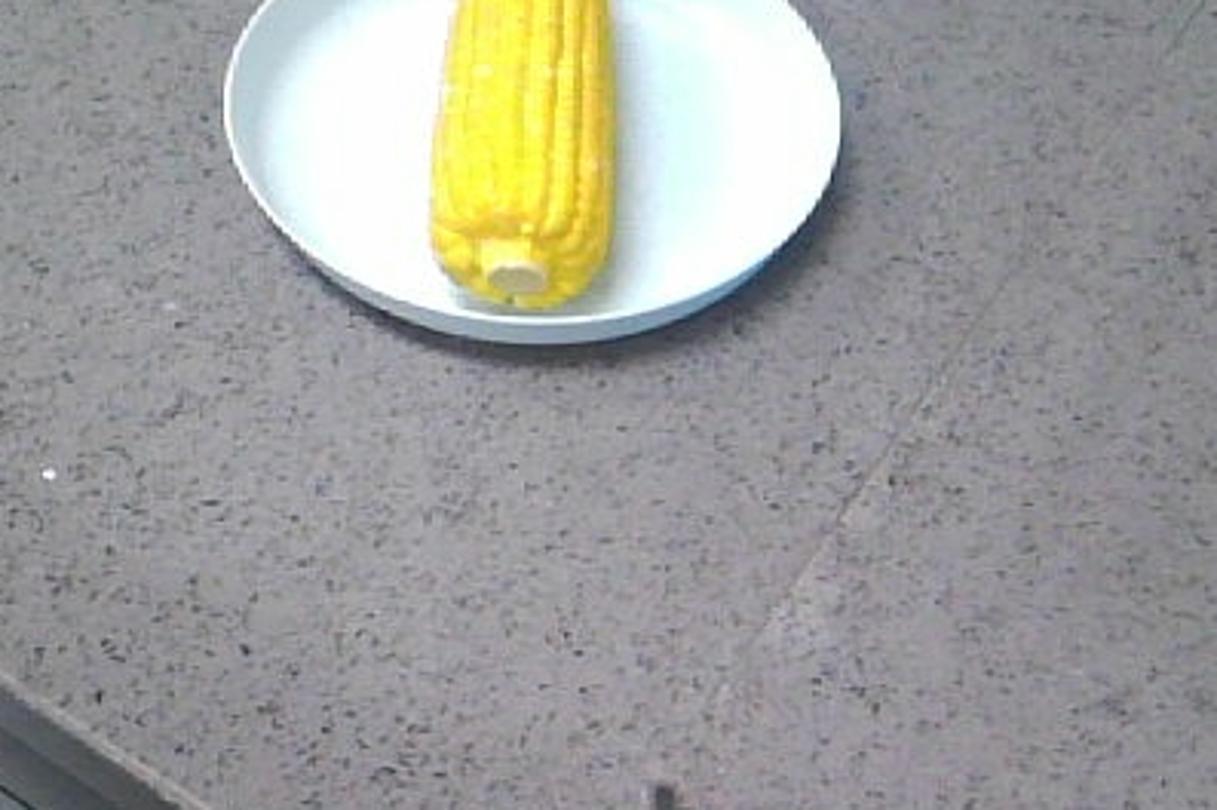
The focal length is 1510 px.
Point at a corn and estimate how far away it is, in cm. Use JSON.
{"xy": [522, 158], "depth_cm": 40.2}
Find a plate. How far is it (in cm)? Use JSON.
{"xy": [724, 121], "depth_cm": 47.9}
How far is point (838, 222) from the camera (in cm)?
46.3
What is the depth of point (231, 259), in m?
0.438
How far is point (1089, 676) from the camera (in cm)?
38.0
